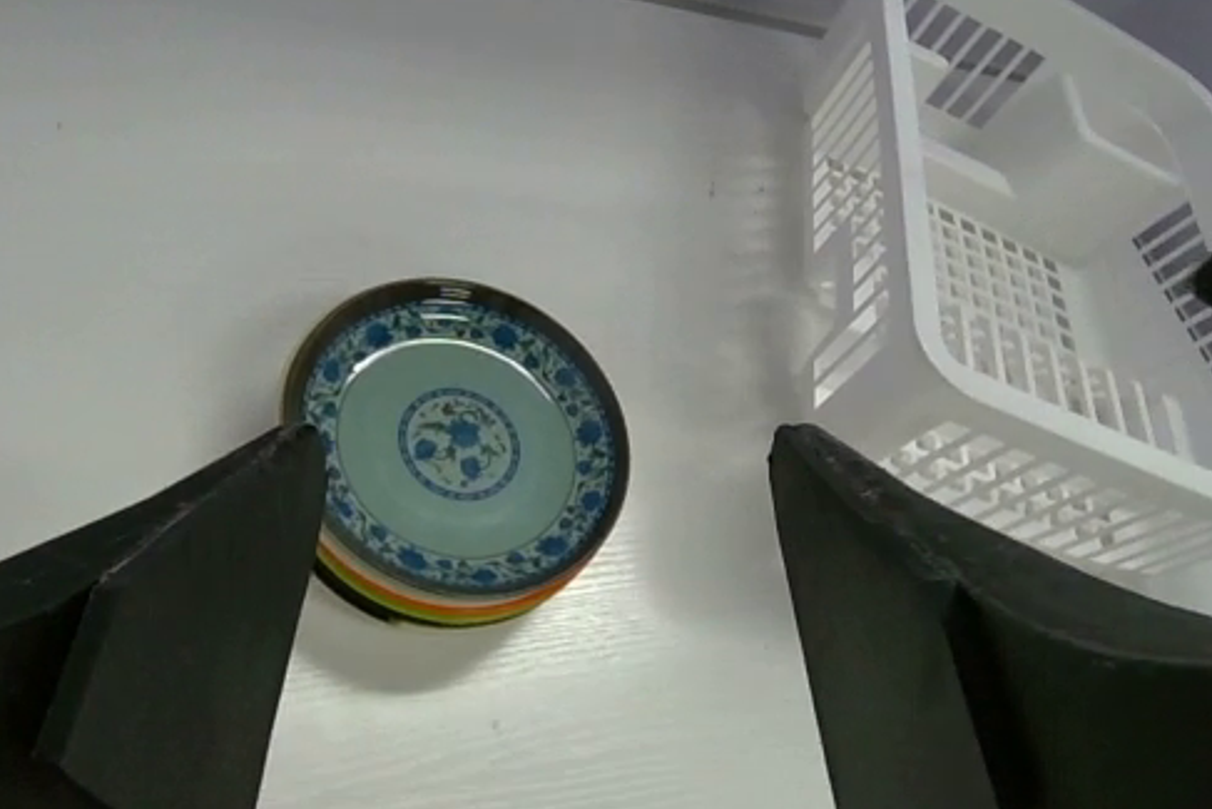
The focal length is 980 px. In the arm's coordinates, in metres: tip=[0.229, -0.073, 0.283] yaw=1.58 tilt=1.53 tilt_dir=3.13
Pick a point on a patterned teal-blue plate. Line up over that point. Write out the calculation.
Patterned teal-blue plate: at (466, 419)
Where the gripper would land: (273, 795)
Gap right in the picture ≈ 0.051 m
Gap up in the picture ≈ 0.151 m
Picture right, in the arm's axes = (cos(yaw), sin(yaw)) = (cos(1.58), sin(1.58)) = (-0.009, 1.000)
Picture up, in the arm's axes = (-sin(yaw), cos(yaw)) = (-1.000, -0.009)
Move = gap right × picture right + gap up × picture up = 0.051 × (-0.009, 1.000) + 0.151 × (-1.000, -0.009) = (-0.151, 0.050) m
Target = tip + move = (0.229, -0.073) + (-0.151, 0.050) = (0.078, -0.023) m
Length of the move = √((-0.151)² + 0.050²) = 0.159 m
Lined up already (within 0.02 m)? 0.159 ≥ 0.02, so no
